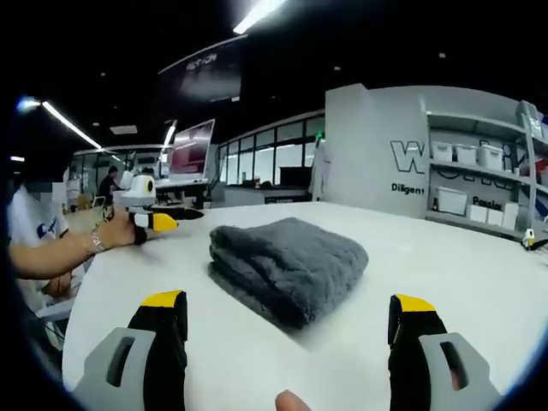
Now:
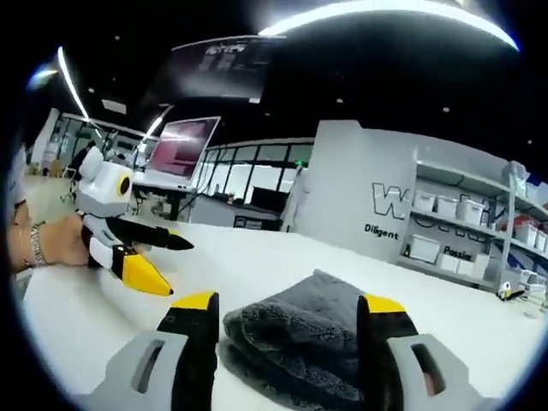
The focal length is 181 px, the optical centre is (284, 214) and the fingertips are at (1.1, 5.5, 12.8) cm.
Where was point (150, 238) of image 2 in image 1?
[173, 214]
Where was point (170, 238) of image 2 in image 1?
[186, 212]
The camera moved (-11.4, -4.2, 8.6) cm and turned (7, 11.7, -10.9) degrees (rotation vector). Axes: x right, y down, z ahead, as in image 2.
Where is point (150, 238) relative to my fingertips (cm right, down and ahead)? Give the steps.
In image 1: (173, 214)
Lens distortion: too large to triangulate
Depth ≈ 20.9 cm
Right of the camera ≈ -19.6 cm
Down from the camera ≈ 3.5 cm
Offset = (right, down, depth) − fingertips = (-19.6, 3.5, 20.9) − (1.1, 5.5, 12.8) = (-20.7, -2.0, 8.1) cm
Between the fingers? no
